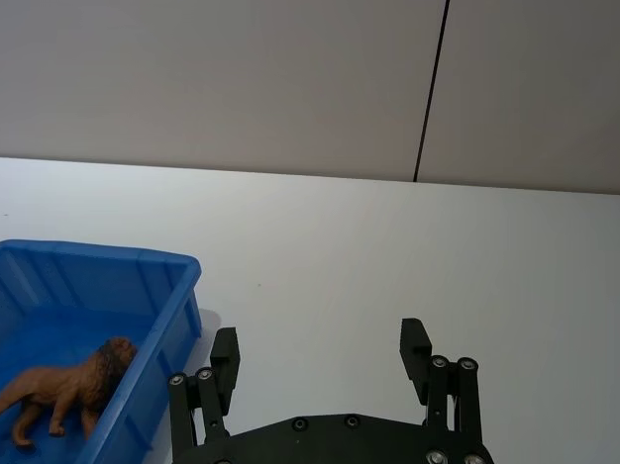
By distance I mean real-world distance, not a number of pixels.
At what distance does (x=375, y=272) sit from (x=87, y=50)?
1.436 feet

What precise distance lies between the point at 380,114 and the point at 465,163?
13.2 centimetres

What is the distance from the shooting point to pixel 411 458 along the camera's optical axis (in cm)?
9.7

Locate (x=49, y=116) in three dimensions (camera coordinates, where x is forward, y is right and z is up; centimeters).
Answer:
(53.7, -36.3, 16.1)

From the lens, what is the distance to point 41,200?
1.610 ft

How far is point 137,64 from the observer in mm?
480

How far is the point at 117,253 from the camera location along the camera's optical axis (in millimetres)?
307

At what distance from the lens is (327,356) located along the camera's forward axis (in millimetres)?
324

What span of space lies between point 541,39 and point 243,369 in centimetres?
44.3

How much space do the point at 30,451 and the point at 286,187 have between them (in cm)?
36.6

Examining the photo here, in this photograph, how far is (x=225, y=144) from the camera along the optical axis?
0.537 meters

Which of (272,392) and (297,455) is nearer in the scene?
(297,455)

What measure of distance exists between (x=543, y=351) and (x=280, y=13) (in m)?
0.424

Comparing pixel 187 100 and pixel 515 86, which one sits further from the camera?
pixel 187 100

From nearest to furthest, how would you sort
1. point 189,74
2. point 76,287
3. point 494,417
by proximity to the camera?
point 494,417, point 76,287, point 189,74

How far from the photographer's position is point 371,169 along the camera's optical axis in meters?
0.537

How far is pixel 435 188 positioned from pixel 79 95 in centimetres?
48.7

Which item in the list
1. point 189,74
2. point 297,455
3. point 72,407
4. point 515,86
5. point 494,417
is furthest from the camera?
point 189,74

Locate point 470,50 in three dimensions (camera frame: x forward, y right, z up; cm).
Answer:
(42.7, 17.7, 19.9)

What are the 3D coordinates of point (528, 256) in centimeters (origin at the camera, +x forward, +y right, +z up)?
(41.8, 23.5, -2.7)

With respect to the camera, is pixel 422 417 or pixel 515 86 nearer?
pixel 422 417

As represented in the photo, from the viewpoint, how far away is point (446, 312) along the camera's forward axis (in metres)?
0.361

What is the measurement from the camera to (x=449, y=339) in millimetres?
337
